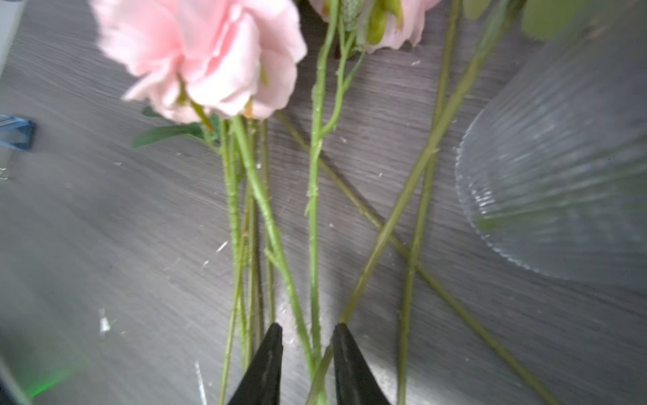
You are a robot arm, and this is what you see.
In a Cartesian frame with y pointing up over the image, would subtracting the y of the pink bloom located at <232, 45> from the y of the leafy rose stem located at <405, 353> give a negative or positive number?
Negative
To pan the camera from the leafy rose stem located at <405, 353> toward the pink bloom located at <232, 45>, which way should it not turn, right or left?
Right
To bring the leafy rose stem located at <405, 353> horizontally closer to the pink bloom located at <232, 45>, is moving it rightward in the image the wrong way?
Yes
In a depth map where nearer surfaces are rendered brighter, which of the pink bloom located at <232, 45> or the leafy rose stem located at <405, 353> would appear brighter?
The pink bloom
